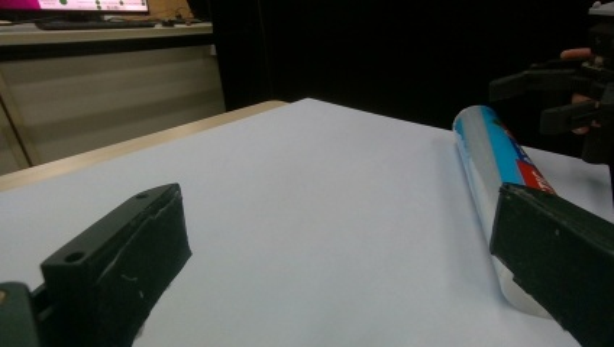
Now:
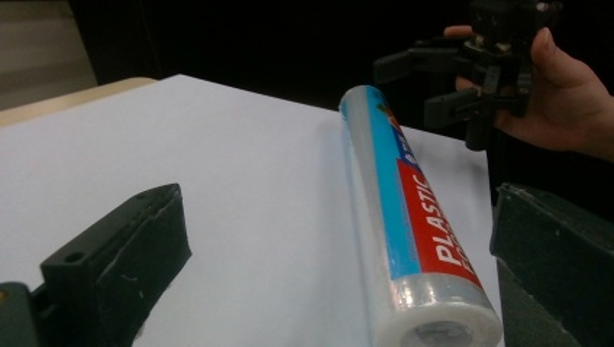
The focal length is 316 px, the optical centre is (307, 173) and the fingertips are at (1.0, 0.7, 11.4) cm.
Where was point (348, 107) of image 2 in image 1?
[463, 123]
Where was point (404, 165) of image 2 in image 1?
[524, 165]
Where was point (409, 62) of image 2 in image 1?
[524, 82]
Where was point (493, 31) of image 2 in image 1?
[611, 52]
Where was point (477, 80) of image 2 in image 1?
[595, 96]
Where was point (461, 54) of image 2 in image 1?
[578, 73]
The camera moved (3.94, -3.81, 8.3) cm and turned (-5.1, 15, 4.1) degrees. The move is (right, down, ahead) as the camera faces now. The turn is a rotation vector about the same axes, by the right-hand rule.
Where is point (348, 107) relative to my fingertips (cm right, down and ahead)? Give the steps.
In image 1: (463, 123)
Lens distortion: small, but there's too little parallax to triangulate reliably
Depth ≈ 35.8 cm
Right of the camera = (x - centre x) · depth / focal length = (348 - 307) · 35.8 / 316 = 4.6 cm
Down from the camera = (y - centre y) · depth / focal length = (107 - 173) · 35.8 / 316 = -7.5 cm
Offset = (right, down, depth) - fingertips = (4.6, -7.5, 35.8) - (1.0, 0.7, 11.4) = (3.6, -8.2, 24.4) cm
Is that point where the fingertips would close? no
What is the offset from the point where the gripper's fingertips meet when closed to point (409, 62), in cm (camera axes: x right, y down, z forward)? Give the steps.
In image 1: (524, 82)
Lens distortion: small
Corrected for the turn = (524, 82) rotated by (5.1, -15, -4.1) degrees = (416, 53)
Parallax in y = 53 - 62 = -9 px, too small to triangulate
Depth ≈ 32.1 cm
Right of the camera = (x - centre x) · depth / focal length = (409 - 307) · 32.1 / 316 = 10.4 cm
Down from the camera = (y - centre y) · depth / focal length = (62 - 173) · 32.1 / 316 = -11.3 cm
Offset = (right, down, depth) - fingertips = (10.4, -11.3, 32.1) - (1.0, 0.7, 11.4) = (9.4, -12.0, 20.7) cm
Is that point where the fingertips would close? no
